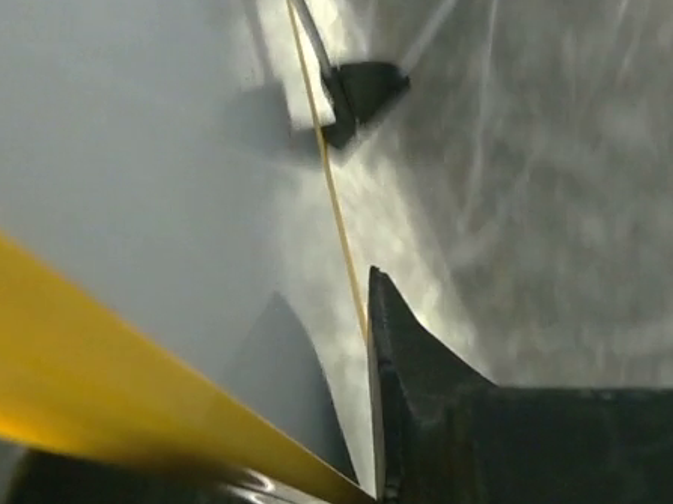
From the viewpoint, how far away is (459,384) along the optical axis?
0.078 m

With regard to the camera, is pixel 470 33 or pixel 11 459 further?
pixel 470 33

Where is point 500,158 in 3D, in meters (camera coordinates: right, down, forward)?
(0.064, -0.037, 0.227)

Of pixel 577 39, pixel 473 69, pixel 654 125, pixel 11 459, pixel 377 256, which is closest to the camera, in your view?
pixel 11 459

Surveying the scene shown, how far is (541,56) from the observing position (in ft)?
0.675

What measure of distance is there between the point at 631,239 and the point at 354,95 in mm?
142

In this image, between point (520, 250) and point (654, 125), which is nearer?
point (654, 125)

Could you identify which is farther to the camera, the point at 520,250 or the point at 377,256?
the point at 377,256

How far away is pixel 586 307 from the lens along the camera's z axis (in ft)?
0.631

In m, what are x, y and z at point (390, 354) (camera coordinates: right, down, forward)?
(0.008, 0.015, 0.090)

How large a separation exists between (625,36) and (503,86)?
57mm

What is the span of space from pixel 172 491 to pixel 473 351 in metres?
0.203

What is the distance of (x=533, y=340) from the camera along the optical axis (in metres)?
0.215

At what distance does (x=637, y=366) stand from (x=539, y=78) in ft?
0.339

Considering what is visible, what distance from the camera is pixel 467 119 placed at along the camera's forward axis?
246 mm

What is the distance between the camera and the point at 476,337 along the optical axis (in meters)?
0.244

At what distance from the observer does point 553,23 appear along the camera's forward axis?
0.656 feet

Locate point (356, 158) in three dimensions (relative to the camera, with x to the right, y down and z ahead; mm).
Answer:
(11, -54, 341)

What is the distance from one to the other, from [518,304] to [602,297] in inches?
1.55

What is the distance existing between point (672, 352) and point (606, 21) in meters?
0.103

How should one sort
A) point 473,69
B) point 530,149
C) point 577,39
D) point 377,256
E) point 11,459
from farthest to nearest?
point 377,256, point 473,69, point 530,149, point 577,39, point 11,459

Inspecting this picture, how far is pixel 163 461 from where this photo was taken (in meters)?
0.052

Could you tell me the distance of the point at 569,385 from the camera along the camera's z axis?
0.200 metres
